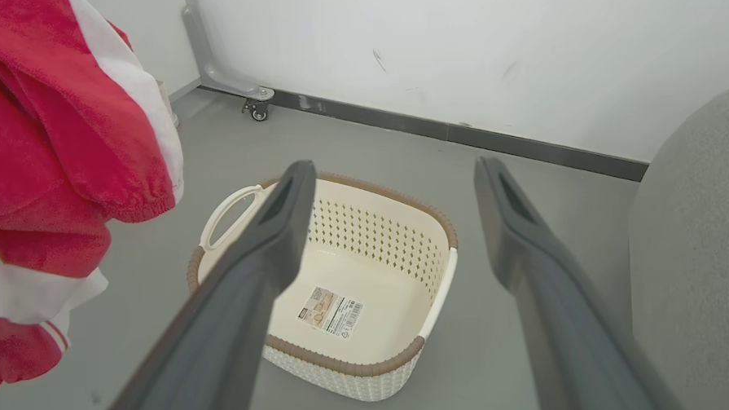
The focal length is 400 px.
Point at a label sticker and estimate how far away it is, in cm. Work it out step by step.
Pixel: (331, 312)
Opposite edges: (307, 302), (356, 322)
Apparent span = √((356 - 307)² + (322 - 302)²) = 53 px
Actual span ≈ 7.6 cm
Distance from the camera = focal length × actual span / apparent span = 400 × 7.6 / 53 = 57.4 cm
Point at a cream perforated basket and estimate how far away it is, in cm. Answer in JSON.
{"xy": [378, 262], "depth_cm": 61.3}
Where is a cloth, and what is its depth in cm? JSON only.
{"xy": [16, 145], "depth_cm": 17.7}
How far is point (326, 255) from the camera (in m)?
0.634
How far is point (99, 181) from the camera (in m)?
0.190
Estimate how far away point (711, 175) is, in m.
0.351
